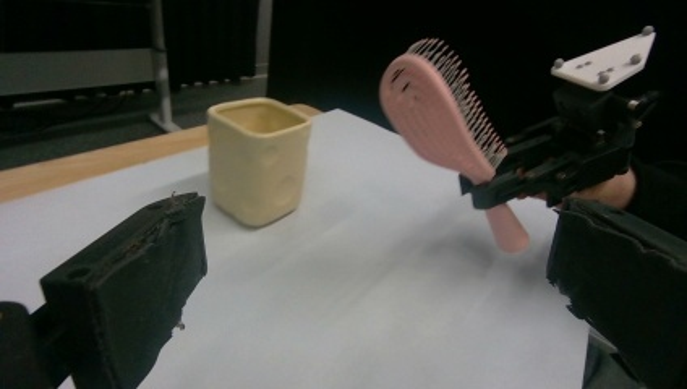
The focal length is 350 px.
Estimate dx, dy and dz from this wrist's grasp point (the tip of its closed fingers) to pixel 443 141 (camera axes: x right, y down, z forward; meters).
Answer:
(0.064, -0.047, 0.148)

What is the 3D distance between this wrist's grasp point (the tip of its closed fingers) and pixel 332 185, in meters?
0.359

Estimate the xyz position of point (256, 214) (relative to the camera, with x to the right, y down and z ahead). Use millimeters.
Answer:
(-88, 20, 357)

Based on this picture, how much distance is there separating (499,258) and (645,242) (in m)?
0.366

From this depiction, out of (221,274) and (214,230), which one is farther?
(214,230)

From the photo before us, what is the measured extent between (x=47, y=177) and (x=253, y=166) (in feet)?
0.917

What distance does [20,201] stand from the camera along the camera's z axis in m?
0.343

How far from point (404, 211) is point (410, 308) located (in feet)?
0.510

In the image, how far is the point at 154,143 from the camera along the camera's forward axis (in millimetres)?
520

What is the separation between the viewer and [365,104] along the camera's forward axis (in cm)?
141.1

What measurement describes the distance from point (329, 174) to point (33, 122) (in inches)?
73.02

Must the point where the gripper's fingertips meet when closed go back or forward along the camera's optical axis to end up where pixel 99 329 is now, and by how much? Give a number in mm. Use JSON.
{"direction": "back", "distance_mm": 57}

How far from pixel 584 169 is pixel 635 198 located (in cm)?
8.9

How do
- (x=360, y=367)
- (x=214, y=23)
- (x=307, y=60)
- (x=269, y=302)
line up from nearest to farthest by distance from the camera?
(x=360, y=367), (x=269, y=302), (x=307, y=60), (x=214, y=23)

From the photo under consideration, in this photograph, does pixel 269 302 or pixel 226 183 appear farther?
pixel 226 183

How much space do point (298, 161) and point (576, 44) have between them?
3.259 ft

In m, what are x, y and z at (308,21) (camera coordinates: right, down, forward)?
(-0.137, -0.680, 1.377)

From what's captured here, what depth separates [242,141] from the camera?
31.5 centimetres

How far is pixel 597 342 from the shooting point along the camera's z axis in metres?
0.324

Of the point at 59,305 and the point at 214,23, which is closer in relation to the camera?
the point at 59,305

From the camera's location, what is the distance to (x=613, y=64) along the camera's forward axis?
26.5 cm

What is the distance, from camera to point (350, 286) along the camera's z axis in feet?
1.084

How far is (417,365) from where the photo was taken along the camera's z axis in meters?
0.274

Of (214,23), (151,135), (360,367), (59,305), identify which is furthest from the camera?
(214,23)

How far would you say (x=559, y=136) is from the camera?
0.995 ft

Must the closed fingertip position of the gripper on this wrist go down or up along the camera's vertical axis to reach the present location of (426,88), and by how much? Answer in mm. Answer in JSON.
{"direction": "up", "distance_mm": 80}

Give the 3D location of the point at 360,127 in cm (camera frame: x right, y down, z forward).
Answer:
(3.2, -12.6, 65.5)
